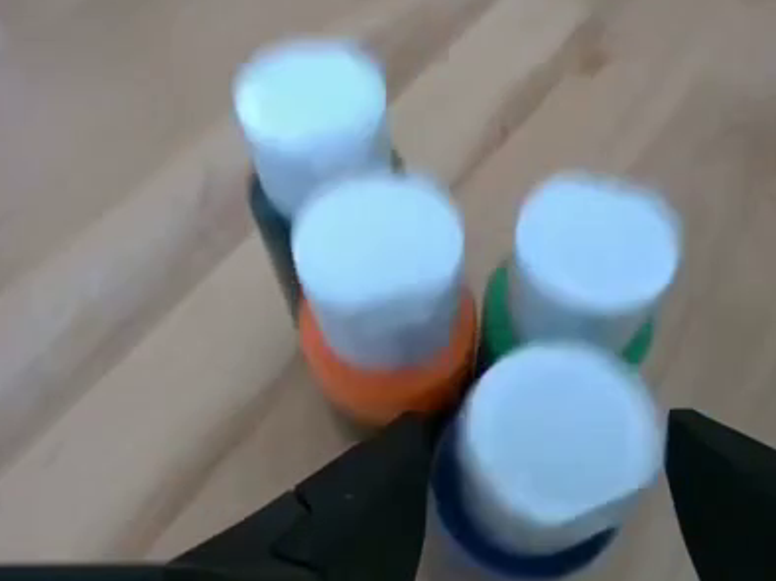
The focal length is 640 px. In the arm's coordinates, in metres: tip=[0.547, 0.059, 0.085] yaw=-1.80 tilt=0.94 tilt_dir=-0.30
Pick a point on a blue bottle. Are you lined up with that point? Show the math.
Blue bottle: pixel (528, 459)
Going straight down, the gripper lands at: (545, 436)
Error right in the image ≈ -0.006 m
Error up in the image ≈ -0.012 m
Image right, in the arm's axes = (cos(yaw), sin(yaw)) = (cos(-1.80), sin(-1.80)) = (-0.227, -0.974)
Image up, in the arm's axes = (-sin(yaw), cos(yaw)) = (0.974, -0.227)
Move = error right · image right + error up · image up = -0.006 · (-0.227, -0.974) + (-0.012) · (0.974, -0.227) = (-0.010, 0.009) m
New position = tip + move = (0.547, 0.059) + (-0.010, 0.009) = (0.537, 0.068) m
Length of the move = √((-0.010)² + 0.009²) = 0.013 m
Lined up (within 0.02 m)? 0.013 < 0.02, so yes
